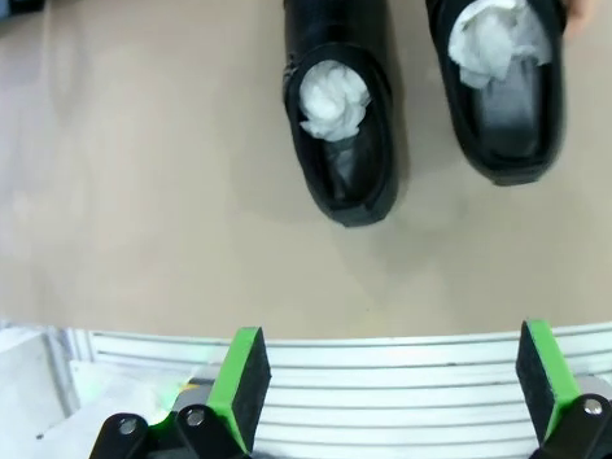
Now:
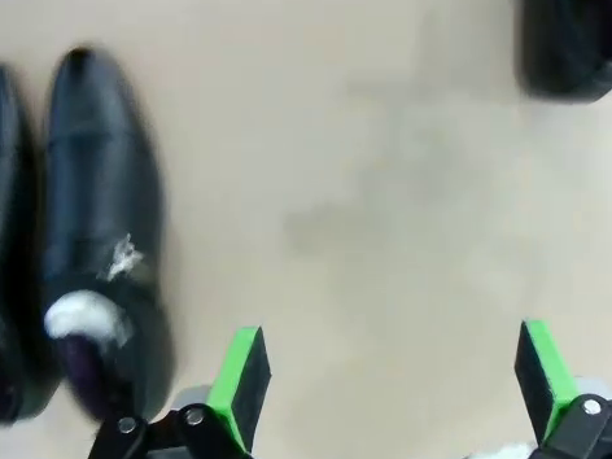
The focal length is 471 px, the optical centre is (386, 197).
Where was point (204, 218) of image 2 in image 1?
hidden
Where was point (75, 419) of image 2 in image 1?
[379, 259]
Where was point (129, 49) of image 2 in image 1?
out of view
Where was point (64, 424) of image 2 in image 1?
[361, 268]
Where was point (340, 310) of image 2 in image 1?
out of view
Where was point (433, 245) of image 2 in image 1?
out of view
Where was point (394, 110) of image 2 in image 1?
out of view
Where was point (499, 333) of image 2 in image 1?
out of view
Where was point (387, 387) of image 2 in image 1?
out of view
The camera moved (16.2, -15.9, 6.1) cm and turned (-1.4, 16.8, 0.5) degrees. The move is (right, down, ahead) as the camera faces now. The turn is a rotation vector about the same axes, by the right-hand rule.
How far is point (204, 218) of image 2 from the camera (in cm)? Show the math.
In image 1: hidden, so can't triangulate
Depth: about 33.9 cm
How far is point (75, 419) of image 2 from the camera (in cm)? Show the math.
In image 1: (379, 259)
Lens distortion: too large to triangulate
Depth: about 33.2 cm
